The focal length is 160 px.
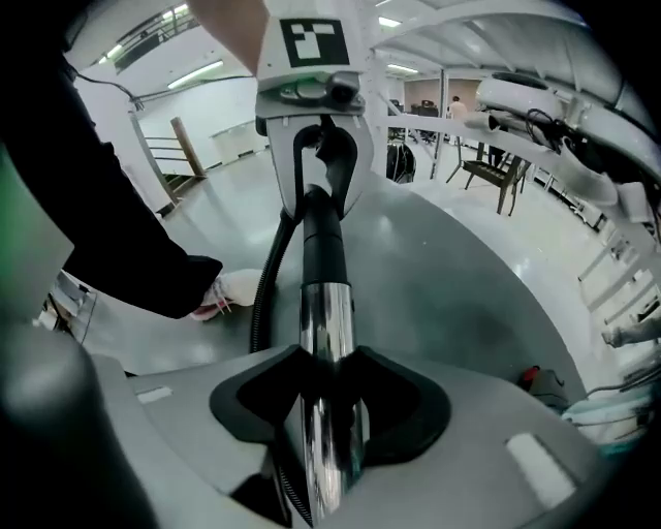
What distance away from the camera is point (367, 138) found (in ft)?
0.429

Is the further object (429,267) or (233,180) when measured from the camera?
(233,180)

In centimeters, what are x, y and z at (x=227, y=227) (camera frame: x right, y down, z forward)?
(-49.0, -18.8, 65.1)

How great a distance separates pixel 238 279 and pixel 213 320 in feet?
0.447

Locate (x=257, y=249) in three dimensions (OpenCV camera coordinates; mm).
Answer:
(-246, -60, 493)

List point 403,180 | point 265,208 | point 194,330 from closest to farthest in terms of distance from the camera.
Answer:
point 194,330 → point 265,208 → point 403,180

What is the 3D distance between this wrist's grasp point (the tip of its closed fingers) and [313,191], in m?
0.136

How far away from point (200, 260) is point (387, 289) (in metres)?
0.402

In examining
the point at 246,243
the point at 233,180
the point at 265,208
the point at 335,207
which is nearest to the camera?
the point at 335,207

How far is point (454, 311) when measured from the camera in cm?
27.5

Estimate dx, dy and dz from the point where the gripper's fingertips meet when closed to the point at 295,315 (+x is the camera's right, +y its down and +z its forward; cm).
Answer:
(-6.8, 5.0, 21.4)

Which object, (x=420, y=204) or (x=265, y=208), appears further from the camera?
(x=265, y=208)

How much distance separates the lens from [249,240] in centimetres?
54.3

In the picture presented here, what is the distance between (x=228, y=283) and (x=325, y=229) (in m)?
0.310

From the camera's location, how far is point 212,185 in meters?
1.518

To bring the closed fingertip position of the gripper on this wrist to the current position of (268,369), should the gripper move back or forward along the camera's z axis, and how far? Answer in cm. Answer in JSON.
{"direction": "back", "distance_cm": 4.4}

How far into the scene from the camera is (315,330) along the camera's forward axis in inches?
3.68

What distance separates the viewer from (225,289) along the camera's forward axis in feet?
1.012

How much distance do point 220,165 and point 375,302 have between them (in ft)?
13.362

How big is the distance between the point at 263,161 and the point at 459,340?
2501 mm

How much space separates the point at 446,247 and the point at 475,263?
0.094 metres

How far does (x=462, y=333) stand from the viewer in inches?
9.61

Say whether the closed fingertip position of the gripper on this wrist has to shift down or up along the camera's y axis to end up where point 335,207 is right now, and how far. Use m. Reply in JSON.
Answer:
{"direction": "up", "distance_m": 0.113}

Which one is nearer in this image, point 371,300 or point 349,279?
point 371,300

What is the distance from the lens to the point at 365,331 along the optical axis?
284 millimetres

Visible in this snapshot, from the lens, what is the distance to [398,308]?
0.994 ft

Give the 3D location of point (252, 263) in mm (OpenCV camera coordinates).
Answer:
(-241, -10, 450)
